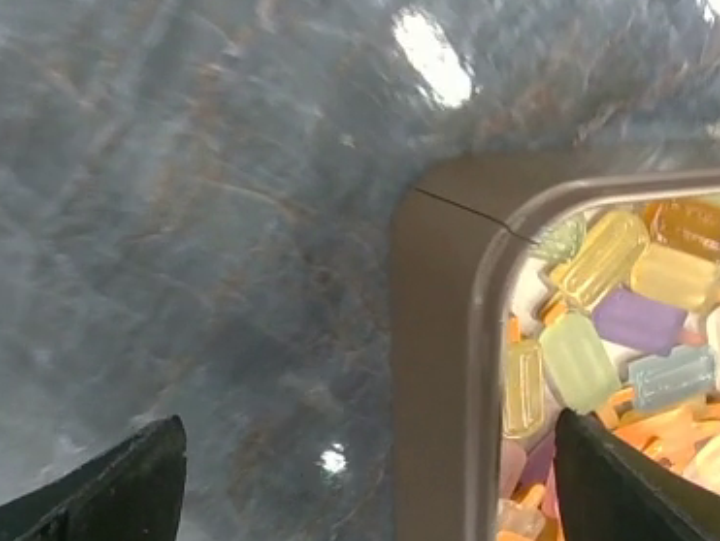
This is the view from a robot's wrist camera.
**Question:** What distance is point (84, 115) from the camera at in inches? Don't use digits.
**Answer:** Six inches

**Question:** Am I right that point (8, 524) is closer to the camera than point (662, 344), or not? (yes/no)
**Answer:** Yes

**Question:** How far is point (98, 165) from me, looking through this camera in inches? Don't use digits.
**Answer:** Six inches

